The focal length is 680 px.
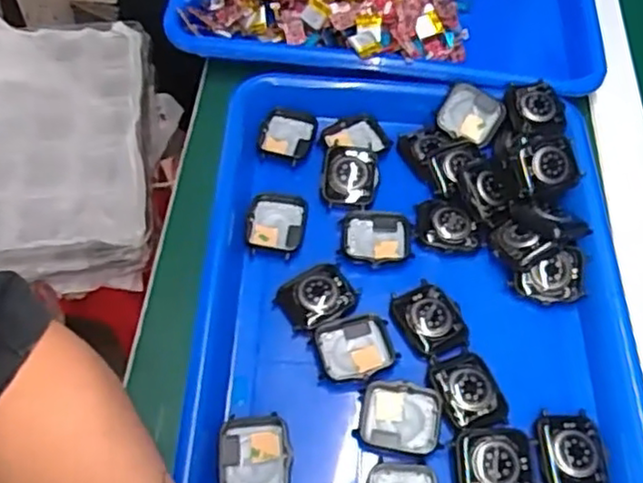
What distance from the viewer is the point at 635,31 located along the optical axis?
74.2 centimetres

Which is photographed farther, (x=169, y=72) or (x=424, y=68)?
(x=169, y=72)

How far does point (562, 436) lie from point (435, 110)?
0.237 meters

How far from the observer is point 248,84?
0.483 metres

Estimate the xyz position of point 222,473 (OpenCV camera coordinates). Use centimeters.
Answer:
(-5.3, 12.3, 35.8)

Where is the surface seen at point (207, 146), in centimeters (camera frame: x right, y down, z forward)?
(-8.2, -6.8, 48.7)

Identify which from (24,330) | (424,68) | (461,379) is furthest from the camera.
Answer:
(424,68)

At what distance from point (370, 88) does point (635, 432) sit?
0.282 m

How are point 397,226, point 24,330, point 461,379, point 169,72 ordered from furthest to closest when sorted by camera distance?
point 169,72, point 397,226, point 461,379, point 24,330

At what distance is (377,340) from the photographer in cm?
40.1

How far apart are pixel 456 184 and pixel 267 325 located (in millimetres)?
160

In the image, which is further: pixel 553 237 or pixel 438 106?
pixel 438 106

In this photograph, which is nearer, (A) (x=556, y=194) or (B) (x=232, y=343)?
(B) (x=232, y=343)

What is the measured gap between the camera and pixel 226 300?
418mm

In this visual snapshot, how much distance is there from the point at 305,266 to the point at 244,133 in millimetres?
110

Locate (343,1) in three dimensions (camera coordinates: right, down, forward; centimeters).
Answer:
(1.7, -18.4, 51.7)

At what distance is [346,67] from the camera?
1.617 ft

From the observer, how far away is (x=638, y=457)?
1.197ft

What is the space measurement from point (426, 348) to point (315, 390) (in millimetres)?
70

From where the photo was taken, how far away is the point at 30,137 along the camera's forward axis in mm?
772

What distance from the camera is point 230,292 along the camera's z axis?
16.52 inches

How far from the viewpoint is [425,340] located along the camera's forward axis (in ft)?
1.314

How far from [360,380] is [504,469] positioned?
0.089m
